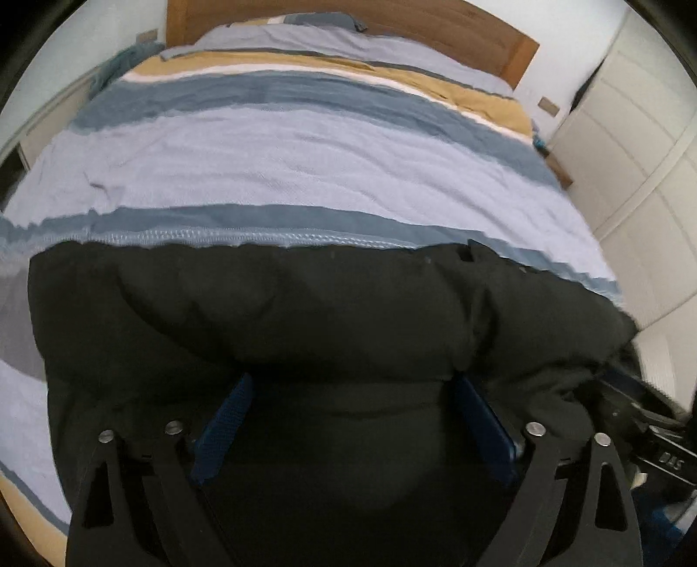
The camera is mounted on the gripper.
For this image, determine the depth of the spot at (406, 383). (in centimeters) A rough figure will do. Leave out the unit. 13
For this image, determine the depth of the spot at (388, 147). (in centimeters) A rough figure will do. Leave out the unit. 40
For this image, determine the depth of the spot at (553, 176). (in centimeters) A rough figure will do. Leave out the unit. 64
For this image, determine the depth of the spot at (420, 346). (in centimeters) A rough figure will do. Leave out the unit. 11
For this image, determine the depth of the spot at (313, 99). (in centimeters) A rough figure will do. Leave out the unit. 45
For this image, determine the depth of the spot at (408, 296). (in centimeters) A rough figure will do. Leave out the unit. 12
